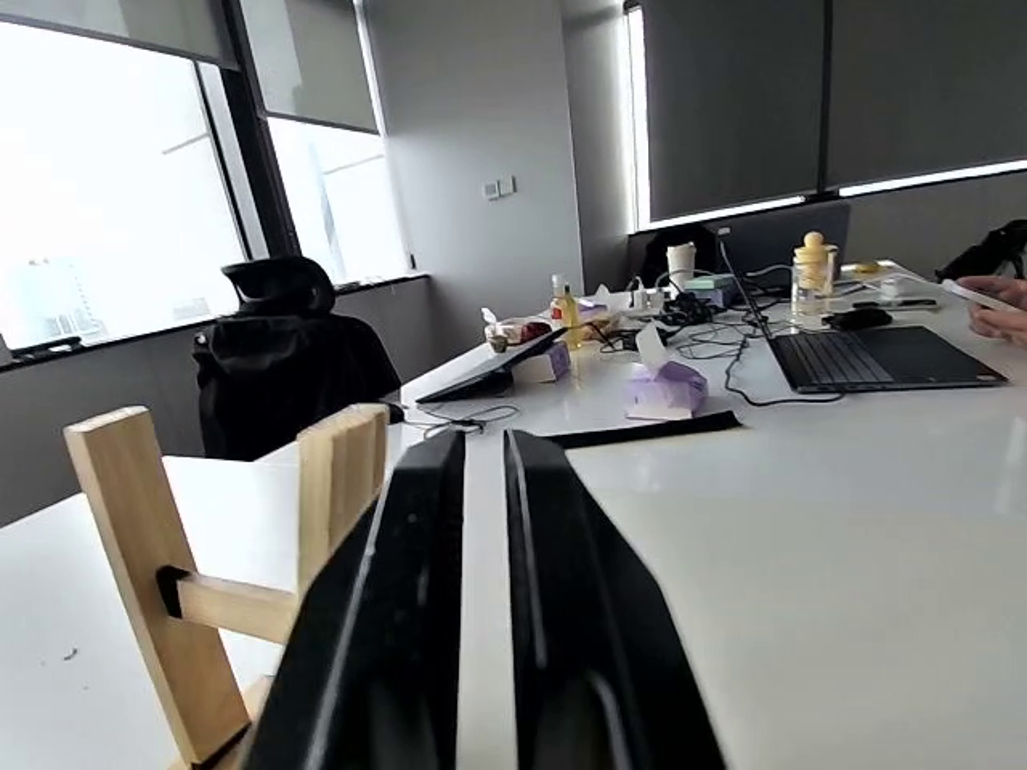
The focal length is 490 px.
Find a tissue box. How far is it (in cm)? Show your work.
Location: (551, 364)
Edges: (518, 382), (569, 354)
Apparent size = sqrt((569 - 518)^2 + (382 - 354)^2) = 58 px
True size ≈ 12.5 cm
Distance from the camera = focal length * true size / apparent size = 490 * 12.5 / 58 = 105.6 cm
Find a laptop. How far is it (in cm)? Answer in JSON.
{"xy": [893, 356], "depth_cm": 77.2}
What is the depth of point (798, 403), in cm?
68.6
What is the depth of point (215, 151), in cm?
189.7
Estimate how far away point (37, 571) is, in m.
0.59
